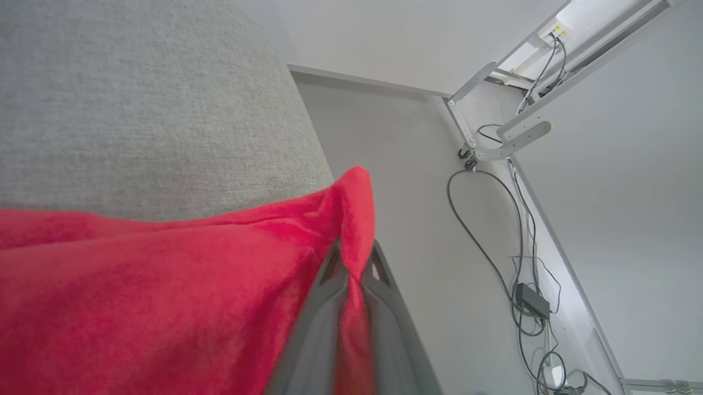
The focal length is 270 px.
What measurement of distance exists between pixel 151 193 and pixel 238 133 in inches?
2.52

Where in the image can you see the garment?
[164,285]

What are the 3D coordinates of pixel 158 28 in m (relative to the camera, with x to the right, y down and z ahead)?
(-0.126, -0.123, 0.170)

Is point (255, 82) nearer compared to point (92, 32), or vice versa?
point (92, 32)

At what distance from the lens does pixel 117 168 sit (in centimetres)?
11.9

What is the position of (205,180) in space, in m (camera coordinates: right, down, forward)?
(-0.077, -0.020, 0.141)

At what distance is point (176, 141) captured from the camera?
14.1 centimetres

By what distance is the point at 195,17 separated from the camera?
19.8 centimetres

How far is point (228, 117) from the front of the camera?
0.17 meters

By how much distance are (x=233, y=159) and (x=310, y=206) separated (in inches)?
2.55

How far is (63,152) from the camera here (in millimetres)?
109

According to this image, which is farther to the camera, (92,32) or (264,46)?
(264,46)

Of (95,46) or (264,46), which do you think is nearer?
(95,46)

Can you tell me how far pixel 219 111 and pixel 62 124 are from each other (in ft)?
0.24

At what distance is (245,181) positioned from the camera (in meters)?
0.15

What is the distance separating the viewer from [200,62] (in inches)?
6.91

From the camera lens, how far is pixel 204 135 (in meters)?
0.15
